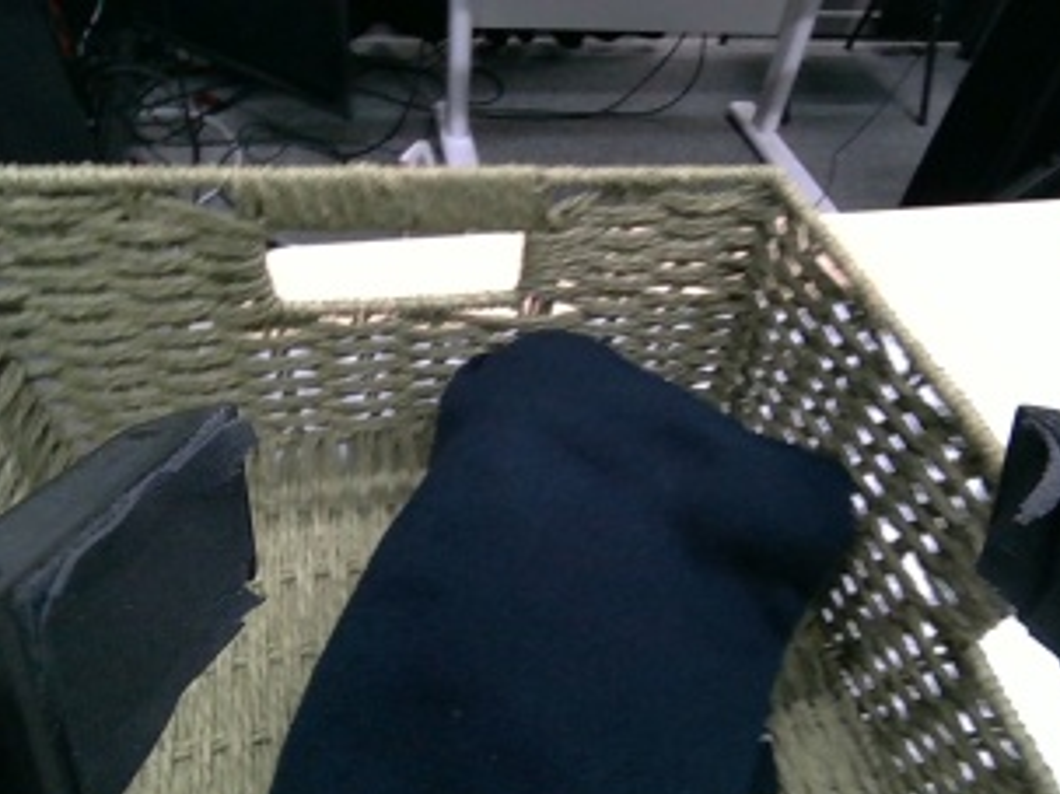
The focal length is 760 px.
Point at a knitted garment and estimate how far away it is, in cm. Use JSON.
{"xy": [610, 550], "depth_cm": 21.1}
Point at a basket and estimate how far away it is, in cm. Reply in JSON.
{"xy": [54, 306], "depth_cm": 23.0}
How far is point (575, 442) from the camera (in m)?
0.222
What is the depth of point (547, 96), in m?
1.839
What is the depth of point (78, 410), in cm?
26.0
